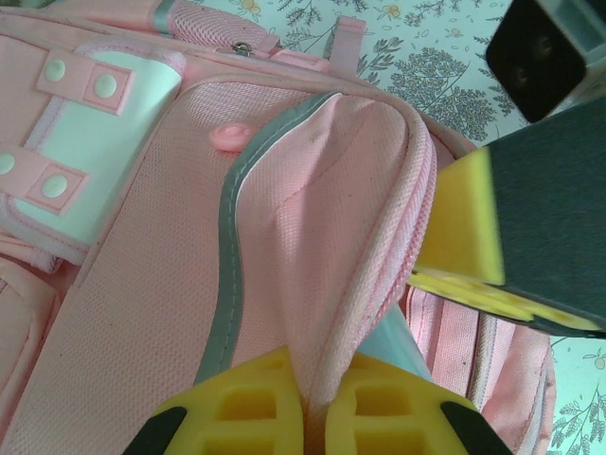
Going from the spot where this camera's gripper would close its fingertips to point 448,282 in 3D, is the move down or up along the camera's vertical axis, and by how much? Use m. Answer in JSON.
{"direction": "up", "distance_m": 0.019}

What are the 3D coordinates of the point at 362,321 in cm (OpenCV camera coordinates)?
(1.2, 1.9, 7.6)

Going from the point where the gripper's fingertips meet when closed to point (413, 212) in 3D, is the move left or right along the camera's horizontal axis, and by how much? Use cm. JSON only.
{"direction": "right", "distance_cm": 2.4}

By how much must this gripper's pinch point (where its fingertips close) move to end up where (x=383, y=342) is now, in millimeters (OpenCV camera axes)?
(19, -3, 8)

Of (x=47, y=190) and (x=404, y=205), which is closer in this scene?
(x=404, y=205)

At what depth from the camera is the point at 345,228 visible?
93mm

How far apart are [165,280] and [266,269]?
44 mm

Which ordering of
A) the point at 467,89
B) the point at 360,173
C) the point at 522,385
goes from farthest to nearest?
1. the point at 467,89
2. the point at 522,385
3. the point at 360,173

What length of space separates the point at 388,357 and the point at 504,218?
1.84 inches

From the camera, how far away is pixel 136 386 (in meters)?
0.12

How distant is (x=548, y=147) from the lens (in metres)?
0.09

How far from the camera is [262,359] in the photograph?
82 mm

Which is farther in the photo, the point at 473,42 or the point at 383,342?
the point at 473,42

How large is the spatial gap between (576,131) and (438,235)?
0.134 feet

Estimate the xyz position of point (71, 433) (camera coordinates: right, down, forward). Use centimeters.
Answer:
(-7.7, 6.7, 11.9)

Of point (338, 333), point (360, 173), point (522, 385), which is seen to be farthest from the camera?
point (522, 385)

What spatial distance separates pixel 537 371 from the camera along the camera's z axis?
208mm

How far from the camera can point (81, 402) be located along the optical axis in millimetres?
121

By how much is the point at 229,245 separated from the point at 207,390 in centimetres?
5.4

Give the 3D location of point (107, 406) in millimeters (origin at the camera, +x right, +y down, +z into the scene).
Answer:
(-65, 58, 119)

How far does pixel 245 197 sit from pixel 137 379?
6.9 centimetres

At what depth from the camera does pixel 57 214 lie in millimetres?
163

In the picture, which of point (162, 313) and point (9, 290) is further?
point (9, 290)

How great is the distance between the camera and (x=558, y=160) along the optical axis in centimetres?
8.7

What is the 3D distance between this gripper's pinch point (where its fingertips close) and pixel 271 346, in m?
0.02

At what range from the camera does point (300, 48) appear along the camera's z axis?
0.34 metres

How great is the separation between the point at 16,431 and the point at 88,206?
0.09 meters
